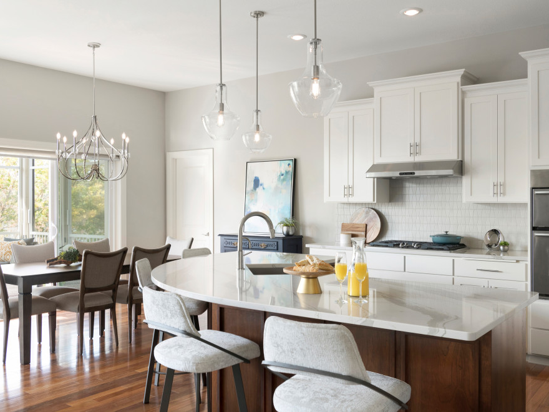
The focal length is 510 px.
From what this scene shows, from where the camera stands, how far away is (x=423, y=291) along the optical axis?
100 inches

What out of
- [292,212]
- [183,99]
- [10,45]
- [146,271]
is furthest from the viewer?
[183,99]

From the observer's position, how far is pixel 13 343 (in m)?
4.64

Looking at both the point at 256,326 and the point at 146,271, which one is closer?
the point at 256,326

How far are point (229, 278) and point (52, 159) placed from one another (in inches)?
166

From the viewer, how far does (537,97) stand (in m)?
4.10

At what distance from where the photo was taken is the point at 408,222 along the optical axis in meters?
5.30

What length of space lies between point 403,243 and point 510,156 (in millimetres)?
1232

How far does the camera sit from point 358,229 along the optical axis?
5.51 metres

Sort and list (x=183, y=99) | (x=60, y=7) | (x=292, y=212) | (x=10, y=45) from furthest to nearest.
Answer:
(x=183, y=99), (x=292, y=212), (x=10, y=45), (x=60, y=7)

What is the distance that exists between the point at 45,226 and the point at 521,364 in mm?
5460

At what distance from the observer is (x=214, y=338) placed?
2552 millimetres

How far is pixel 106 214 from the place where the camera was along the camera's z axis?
686cm

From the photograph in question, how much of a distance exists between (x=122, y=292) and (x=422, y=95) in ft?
11.1

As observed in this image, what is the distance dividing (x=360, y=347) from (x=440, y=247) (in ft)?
8.37

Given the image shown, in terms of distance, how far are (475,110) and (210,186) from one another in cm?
357

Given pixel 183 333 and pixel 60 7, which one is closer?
pixel 183 333

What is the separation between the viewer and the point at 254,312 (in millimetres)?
2643

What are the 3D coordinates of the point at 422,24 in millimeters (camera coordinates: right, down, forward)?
(1305, -1603, 4520)

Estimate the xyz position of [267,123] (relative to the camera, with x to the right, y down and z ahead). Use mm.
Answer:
(-89, -1026, 6352)

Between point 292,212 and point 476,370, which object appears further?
point 292,212

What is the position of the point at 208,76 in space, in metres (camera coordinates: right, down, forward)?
(-0.83, -1.63, 6.42)

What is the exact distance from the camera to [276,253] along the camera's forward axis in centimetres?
420
